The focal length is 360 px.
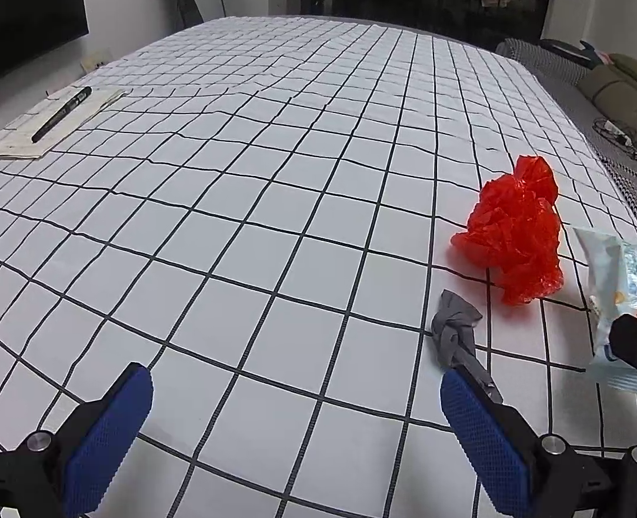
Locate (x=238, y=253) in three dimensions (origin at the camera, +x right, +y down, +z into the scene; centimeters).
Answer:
(-4.6, -0.3, 20.5)

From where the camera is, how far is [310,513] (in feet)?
0.371

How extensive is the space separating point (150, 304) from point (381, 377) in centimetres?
12.3

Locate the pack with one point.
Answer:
[633, 278]

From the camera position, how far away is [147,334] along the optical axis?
0.163 meters

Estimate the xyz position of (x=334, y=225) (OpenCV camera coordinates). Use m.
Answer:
(0.010, -0.021, 0.227)

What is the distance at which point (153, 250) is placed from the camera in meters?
0.203

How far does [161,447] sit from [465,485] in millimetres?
129

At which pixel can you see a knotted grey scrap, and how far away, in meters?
[459, 336], 0.159 meters

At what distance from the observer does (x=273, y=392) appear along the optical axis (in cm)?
14.9

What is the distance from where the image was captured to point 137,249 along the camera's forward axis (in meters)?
0.203

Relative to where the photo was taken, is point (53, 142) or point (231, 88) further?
point (231, 88)

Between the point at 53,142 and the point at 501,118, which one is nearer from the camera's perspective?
the point at 53,142

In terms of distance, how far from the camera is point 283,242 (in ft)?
0.702

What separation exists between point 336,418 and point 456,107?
39.6 centimetres

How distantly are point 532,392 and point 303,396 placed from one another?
0.381ft

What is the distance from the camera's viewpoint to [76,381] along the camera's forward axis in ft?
0.458

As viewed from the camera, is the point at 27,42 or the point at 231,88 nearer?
the point at 231,88

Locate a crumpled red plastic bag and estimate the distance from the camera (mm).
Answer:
[515,236], 162 mm

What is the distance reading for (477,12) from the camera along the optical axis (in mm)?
2613
